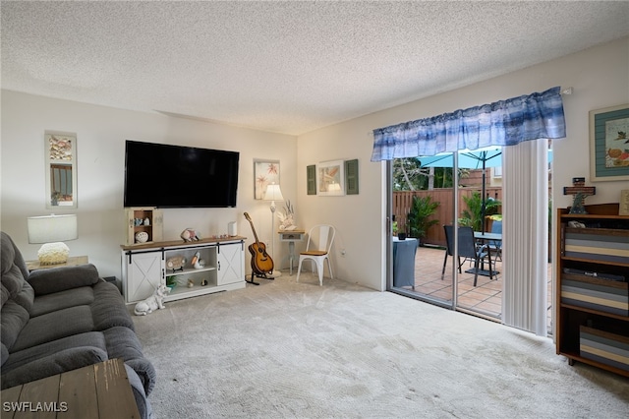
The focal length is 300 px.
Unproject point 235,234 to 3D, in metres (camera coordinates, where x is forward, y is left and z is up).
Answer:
(4.48, 1.18, -0.37)

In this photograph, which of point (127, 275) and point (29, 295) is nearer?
point (29, 295)

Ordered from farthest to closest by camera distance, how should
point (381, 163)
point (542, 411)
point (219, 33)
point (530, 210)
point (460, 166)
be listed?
point (381, 163) → point (460, 166) → point (530, 210) → point (219, 33) → point (542, 411)

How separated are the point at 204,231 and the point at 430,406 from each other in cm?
371

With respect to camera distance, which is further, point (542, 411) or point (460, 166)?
point (460, 166)

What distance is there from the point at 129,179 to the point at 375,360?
341 centimetres

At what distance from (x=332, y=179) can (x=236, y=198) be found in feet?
5.02

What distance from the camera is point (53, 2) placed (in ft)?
5.92

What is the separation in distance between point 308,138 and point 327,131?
0.53 metres

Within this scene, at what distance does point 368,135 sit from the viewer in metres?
4.25

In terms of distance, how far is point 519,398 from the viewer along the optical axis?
6.17 ft

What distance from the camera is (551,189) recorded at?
8.59 feet

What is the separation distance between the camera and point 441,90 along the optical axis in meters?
3.34

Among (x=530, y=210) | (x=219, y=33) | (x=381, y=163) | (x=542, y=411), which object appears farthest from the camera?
(x=381, y=163)

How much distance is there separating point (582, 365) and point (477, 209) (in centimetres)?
178

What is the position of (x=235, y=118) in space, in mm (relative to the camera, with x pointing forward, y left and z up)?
(4383, 1151, 1323)

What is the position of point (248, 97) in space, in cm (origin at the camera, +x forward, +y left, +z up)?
(350, 77, 130)

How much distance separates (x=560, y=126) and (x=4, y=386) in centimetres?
378

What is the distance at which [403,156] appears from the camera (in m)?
3.75

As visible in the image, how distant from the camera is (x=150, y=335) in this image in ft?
9.14

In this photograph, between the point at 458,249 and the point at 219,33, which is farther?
the point at 458,249

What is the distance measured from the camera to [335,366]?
225cm

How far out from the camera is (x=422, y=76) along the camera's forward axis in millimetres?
2934
